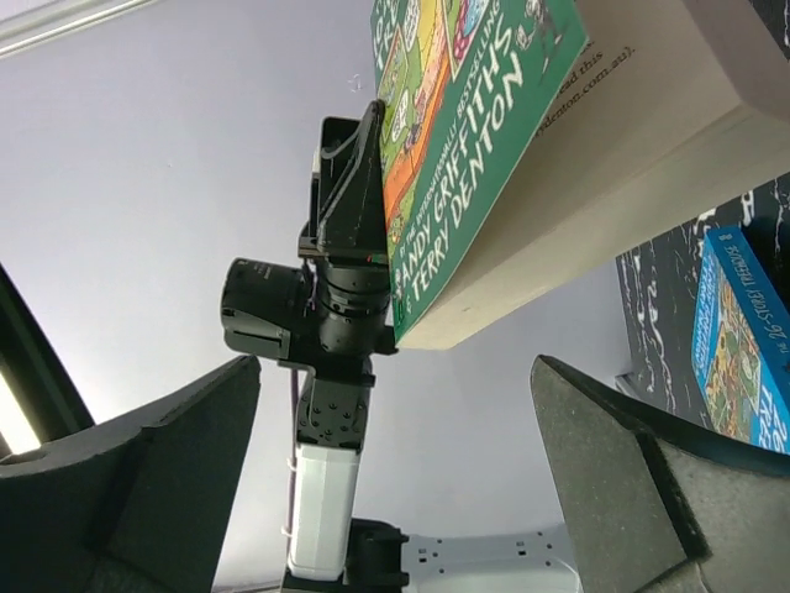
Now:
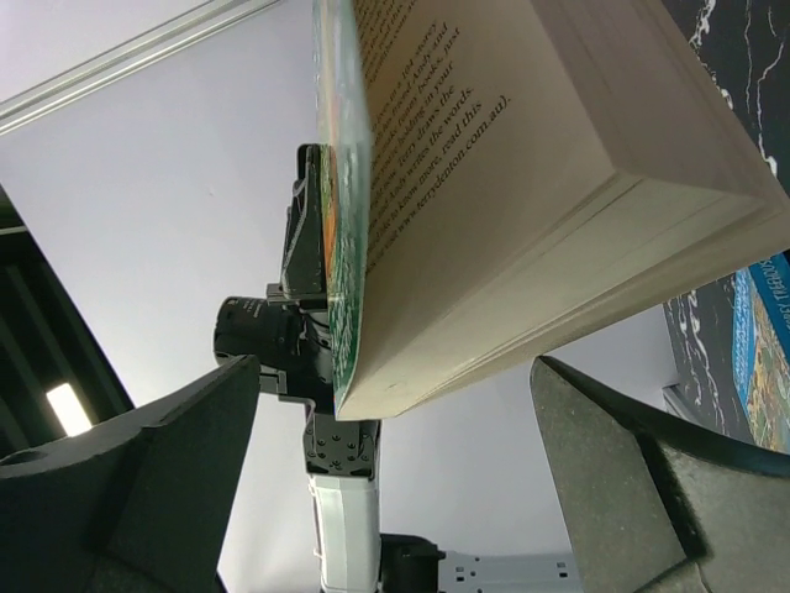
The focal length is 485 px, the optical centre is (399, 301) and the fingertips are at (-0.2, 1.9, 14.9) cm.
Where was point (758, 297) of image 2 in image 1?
[726, 283]
